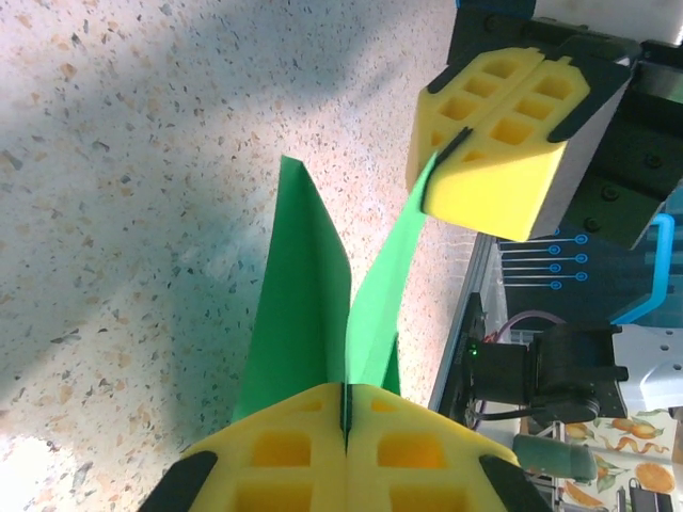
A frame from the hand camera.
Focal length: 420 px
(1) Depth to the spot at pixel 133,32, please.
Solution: 12.1 cm.
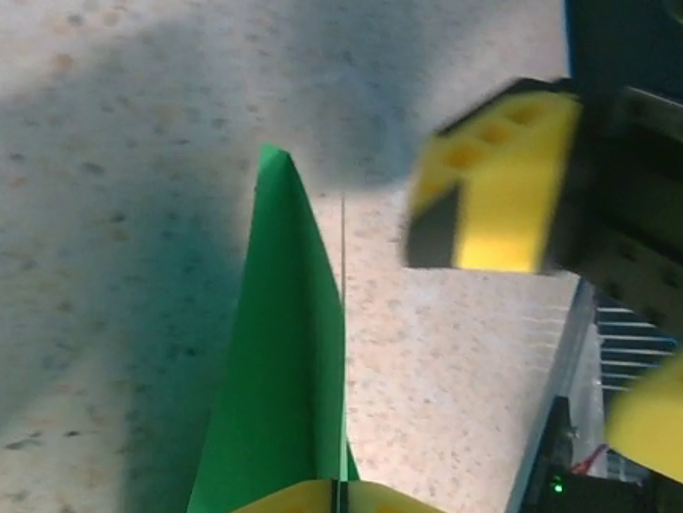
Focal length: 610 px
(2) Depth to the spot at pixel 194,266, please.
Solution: 14.0 cm.
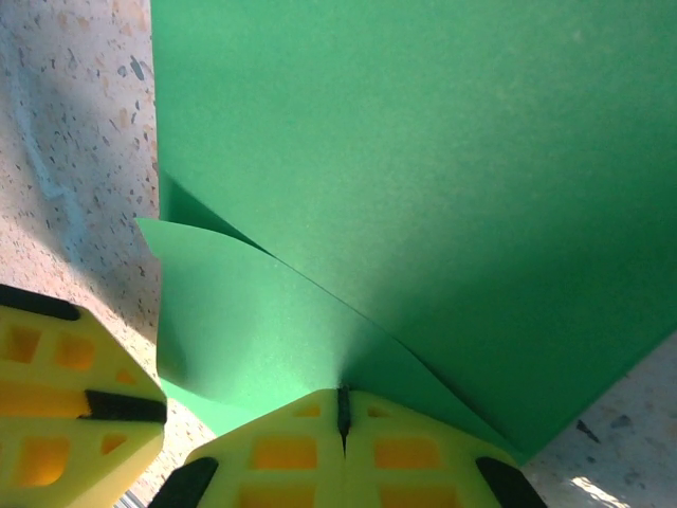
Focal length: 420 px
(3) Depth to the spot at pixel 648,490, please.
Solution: 6.2 cm.
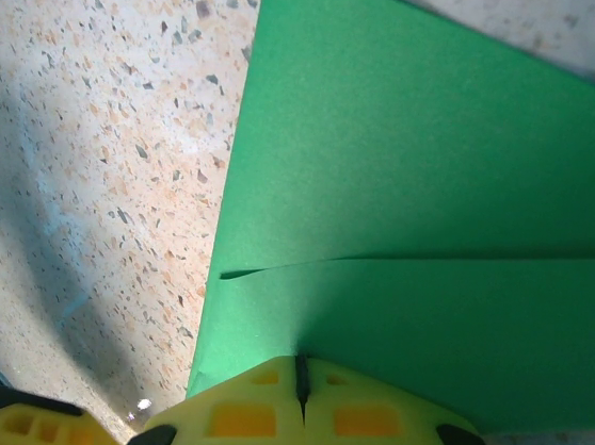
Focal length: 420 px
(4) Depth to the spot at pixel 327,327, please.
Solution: 8.0 cm.
